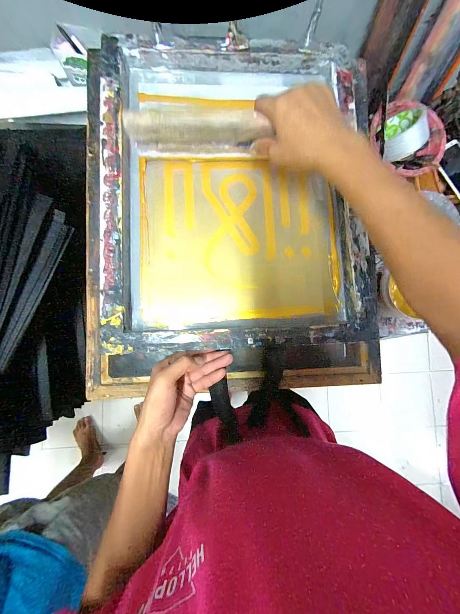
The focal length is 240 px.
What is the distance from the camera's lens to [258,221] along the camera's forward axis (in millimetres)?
406

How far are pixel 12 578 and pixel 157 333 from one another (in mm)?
538

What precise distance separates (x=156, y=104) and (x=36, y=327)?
0.413 m

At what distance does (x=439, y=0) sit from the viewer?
17.13 inches

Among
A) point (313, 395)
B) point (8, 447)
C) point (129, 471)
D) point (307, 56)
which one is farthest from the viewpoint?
point (313, 395)

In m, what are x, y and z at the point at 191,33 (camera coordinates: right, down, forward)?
(-0.062, -0.439, 0.391)

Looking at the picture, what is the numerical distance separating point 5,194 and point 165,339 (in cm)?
27.8

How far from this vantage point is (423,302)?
24.5 centimetres

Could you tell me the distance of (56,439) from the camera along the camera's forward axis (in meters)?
1.294

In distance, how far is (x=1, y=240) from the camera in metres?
0.316

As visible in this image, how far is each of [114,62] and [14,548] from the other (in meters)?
0.899

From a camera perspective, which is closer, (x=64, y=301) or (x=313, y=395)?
(x=64, y=301)

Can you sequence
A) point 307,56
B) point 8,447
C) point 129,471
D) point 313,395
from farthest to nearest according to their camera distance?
point 313,395
point 307,56
point 8,447
point 129,471

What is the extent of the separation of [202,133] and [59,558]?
81.8cm

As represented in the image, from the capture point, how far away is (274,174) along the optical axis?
41.7cm

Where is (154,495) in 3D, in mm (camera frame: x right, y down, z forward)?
(-93, 232, 299)

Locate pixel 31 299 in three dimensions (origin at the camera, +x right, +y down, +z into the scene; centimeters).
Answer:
(-28.6, -1.1, 35.2)

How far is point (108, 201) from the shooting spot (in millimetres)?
361

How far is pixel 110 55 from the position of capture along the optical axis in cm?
38.2

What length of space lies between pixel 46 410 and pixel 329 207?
1.968 ft

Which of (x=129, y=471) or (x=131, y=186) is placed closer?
(x=129, y=471)

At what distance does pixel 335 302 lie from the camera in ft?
1.318

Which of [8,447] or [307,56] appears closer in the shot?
[8,447]
